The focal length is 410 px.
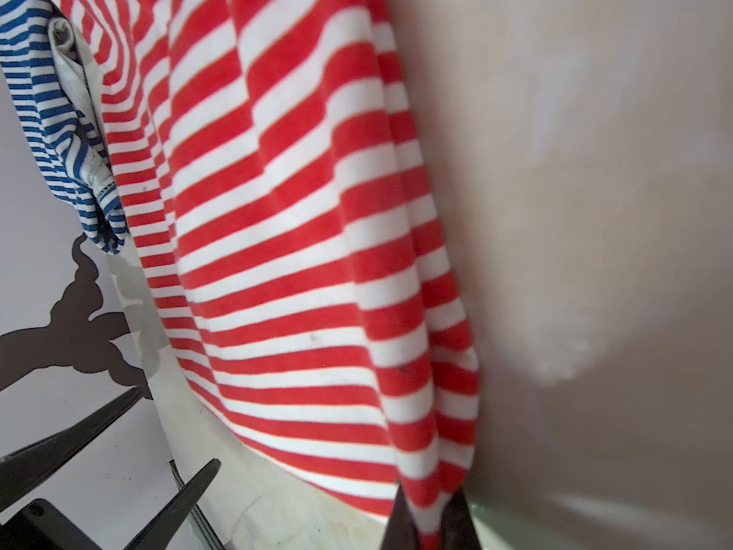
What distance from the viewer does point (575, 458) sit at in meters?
0.07

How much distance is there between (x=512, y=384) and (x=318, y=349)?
52 millimetres

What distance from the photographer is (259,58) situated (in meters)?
0.07

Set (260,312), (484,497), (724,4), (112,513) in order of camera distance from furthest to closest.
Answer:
(112,513), (260,312), (484,497), (724,4)

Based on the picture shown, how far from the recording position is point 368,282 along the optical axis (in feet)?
0.24

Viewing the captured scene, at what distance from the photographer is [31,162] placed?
56.9 cm

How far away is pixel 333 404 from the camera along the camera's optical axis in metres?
0.11

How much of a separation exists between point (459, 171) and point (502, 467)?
0.06 meters

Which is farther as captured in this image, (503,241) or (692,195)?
(503,241)

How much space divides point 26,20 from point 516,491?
15.56 inches

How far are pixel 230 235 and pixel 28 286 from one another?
0.59 meters

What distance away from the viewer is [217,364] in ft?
0.51

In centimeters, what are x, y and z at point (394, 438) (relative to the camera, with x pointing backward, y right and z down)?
(-8.0, 0.6, 3.0)

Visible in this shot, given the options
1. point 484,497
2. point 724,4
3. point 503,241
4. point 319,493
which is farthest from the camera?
point 319,493

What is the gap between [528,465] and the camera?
0.08 m

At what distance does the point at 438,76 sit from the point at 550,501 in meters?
0.07

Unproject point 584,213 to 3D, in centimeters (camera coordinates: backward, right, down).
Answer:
(-5.1, 2.9, -0.8)

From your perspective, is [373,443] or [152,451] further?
[152,451]

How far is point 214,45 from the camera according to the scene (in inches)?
3.63

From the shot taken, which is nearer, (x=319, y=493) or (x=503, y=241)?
(x=503, y=241)

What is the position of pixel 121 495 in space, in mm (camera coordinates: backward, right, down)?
(-650, -337, 291)

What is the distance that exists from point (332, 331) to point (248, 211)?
3.4 cm

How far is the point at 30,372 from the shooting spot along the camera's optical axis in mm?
586
